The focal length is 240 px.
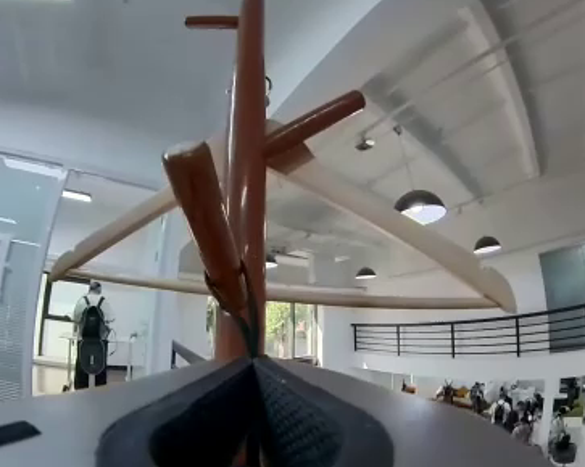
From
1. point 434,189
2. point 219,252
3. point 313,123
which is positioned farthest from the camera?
point 434,189

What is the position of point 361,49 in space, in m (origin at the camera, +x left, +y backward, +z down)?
(-0.266, -0.752, -0.654)

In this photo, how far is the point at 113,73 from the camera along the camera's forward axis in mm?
1821

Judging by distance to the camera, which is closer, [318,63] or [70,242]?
[318,63]

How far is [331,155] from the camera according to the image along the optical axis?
3.48 metres

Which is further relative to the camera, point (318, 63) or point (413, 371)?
point (413, 371)

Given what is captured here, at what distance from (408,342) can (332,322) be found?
7.024 ft

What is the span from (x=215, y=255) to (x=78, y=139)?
2.57 m

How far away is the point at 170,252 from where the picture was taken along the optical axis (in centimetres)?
190.0

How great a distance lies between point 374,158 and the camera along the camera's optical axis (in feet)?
11.63

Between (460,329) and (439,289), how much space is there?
102.2cm

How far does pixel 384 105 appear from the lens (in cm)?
266.4

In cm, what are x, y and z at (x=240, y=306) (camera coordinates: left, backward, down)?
(2.8, -13.0, 4.1)

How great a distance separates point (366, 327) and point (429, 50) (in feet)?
21.59

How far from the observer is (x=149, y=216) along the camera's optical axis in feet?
0.63

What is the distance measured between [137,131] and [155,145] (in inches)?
9.63

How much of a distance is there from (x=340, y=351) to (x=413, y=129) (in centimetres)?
607.0

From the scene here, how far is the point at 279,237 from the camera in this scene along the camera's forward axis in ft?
17.44

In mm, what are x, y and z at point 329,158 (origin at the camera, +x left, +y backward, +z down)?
(-562, -3547, -1106)

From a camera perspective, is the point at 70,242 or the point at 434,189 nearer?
the point at 70,242

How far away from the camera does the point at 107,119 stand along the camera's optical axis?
5.983 ft

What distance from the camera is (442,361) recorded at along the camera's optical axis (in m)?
4.89

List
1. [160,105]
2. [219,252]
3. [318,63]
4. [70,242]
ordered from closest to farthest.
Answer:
[219,252], [318,63], [160,105], [70,242]
